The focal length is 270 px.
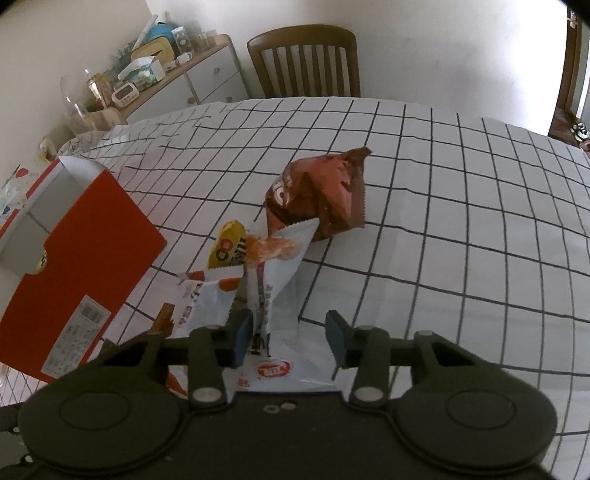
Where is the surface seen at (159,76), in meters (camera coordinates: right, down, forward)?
(-0.406, -0.546, 0.662)

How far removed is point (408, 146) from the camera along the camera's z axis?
0.872 feet

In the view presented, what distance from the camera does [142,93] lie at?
2.080 ft

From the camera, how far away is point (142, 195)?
0.331 meters

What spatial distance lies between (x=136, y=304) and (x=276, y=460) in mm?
239

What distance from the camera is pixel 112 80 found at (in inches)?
22.70

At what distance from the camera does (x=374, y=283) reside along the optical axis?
190 millimetres

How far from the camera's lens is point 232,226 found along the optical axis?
19.8 centimetres

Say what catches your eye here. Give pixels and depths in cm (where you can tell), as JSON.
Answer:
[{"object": "white packet", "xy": [274, 291]}, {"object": "checked tablecloth", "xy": [460, 221], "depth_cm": 19.9}, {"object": "timer", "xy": [125, 94], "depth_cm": 58.3}, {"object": "brown Oreo bag", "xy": [320, 195], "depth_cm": 17.4}, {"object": "yellow packet", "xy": [229, 247], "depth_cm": 19.7}, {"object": "wooden chair", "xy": [305, 59], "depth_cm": 81.1}]

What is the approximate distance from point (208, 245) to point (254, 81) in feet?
3.306

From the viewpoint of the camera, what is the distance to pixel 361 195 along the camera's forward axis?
0.179 m

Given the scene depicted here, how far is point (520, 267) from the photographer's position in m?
0.162

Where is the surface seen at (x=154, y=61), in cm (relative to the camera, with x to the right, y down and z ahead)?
(-42.3, -59.5, 62.8)

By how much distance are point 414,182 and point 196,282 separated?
0.208m

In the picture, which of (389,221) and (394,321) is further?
(389,221)

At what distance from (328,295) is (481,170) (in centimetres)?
20.7

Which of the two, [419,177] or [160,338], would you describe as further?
[419,177]

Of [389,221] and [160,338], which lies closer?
[160,338]
